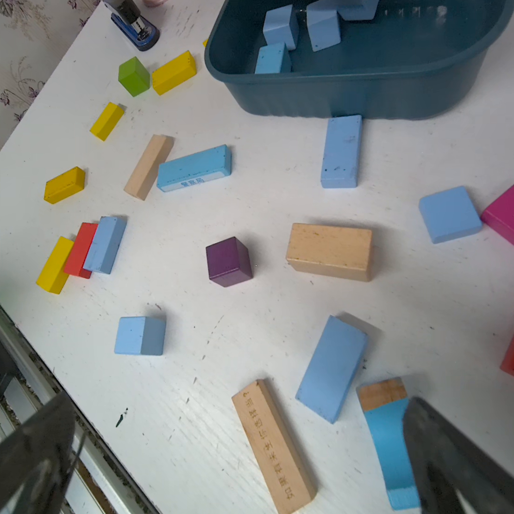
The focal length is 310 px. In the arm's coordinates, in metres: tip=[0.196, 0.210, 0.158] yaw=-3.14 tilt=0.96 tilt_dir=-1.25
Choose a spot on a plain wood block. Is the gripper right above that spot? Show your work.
Plain wood block: pixel (291, 490)
Spot straight below the gripper: (323, 402)
Offset right in the picture: about -0.025 m
Offset up in the picture: about -0.049 m
Picture right, in the arm's axes = (cos(yaw), sin(yaw)) = (cos(-3.14), sin(-3.14)) = (-1.000, -0.002)
Picture up, in the arm's axes = (-sin(yaw), cos(yaw)) = (0.002, -1.000)
Move = offset right * picture right + offset up * picture up = -0.025 * (-1.000, -0.002) + (-0.049) * (0.002, -1.000) = (0.025, 0.049) m
Goal = tip + move = (0.196, 0.210) + (0.025, 0.049) = (0.221, 0.259) m
Distance to move = sqrt(0.025^2 + 0.049^2) = 0.055 m
Lined up (within 0.02 m)? 0.055 >= 0.02, so no
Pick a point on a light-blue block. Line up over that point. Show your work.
Light-blue block: pixel (335, 363)
Spot straight below the gripper: (323, 402)
Offset right in the picture: about 0.010 m
Offset up in the picture: about 0.023 m
Picture right, in the arm's axes = (cos(yaw), sin(yaw)) = (cos(-3.14), sin(-3.14)) = (-1.000, -0.002)
Picture up, in the arm's axes = (-sin(yaw), cos(yaw)) = (0.002, -1.000)
Move = offset right * picture right + offset up * picture up = 0.010 * (-1.000, -0.002) + 0.023 * (0.002, -1.000) = (-0.010, -0.023) m
Goal = tip + move = (0.196, 0.210) + (-0.010, -0.023) = (0.186, 0.187) m
Distance to move = sqrt((-0.010)^2 + (-0.023)^2) = 0.025 m
Lined up before the move (within 0.02 m)? 0.025 >= 0.02, so no
